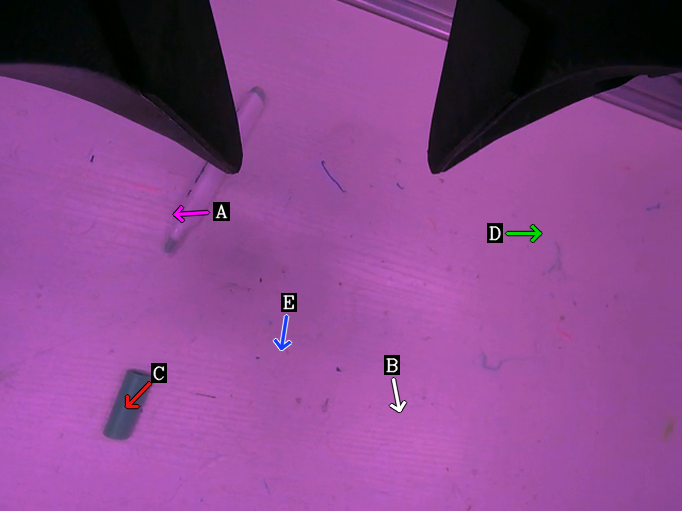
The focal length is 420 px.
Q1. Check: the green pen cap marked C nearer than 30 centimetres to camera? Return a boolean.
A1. true

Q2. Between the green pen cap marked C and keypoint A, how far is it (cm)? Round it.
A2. 10 centimetres

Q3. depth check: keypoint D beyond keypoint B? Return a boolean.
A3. true

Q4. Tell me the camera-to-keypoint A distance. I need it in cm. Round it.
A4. 23 centimetres

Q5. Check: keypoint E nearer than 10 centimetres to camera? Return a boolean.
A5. false

